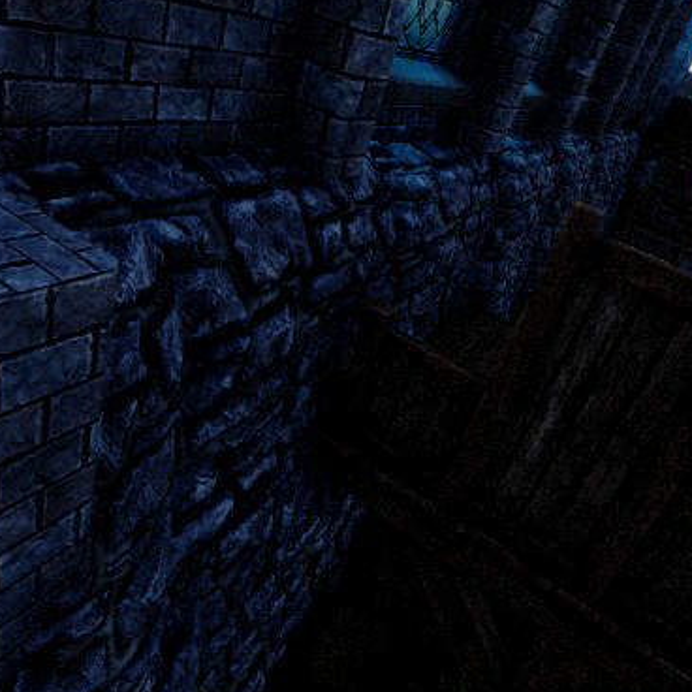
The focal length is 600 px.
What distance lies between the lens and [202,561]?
3.72 metres

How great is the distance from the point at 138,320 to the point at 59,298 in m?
0.74

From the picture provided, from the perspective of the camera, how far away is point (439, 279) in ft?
19.5

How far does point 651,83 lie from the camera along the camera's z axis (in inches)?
559

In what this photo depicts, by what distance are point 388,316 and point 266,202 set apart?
43.0 inches

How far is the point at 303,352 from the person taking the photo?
153 inches

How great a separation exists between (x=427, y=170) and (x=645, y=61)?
929 cm

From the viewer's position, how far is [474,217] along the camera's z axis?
6312mm

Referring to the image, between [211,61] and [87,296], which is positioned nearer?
[87,296]

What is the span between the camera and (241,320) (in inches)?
124

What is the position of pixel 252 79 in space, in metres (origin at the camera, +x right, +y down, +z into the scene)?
(-0.53, -1.53, 3.41)

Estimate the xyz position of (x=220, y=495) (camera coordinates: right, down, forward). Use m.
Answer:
(-0.73, 0.87, 3.64)

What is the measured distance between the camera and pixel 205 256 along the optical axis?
9.72 ft

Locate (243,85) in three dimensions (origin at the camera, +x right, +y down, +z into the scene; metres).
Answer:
(-0.57, -1.48, 3.37)

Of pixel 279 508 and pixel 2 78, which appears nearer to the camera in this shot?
pixel 2 78

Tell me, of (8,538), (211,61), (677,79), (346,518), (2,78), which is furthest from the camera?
(677,79)

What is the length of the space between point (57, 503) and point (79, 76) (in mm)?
1744

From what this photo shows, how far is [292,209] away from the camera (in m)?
3.54

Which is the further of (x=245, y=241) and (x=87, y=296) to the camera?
(x=245, y=241)

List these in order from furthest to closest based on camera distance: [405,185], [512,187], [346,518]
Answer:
[512,187] > [346,518] > [405,185]

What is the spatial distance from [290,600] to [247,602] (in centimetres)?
76

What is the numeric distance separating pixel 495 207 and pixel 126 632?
5.81 metres

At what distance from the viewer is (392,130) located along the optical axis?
16.7ft
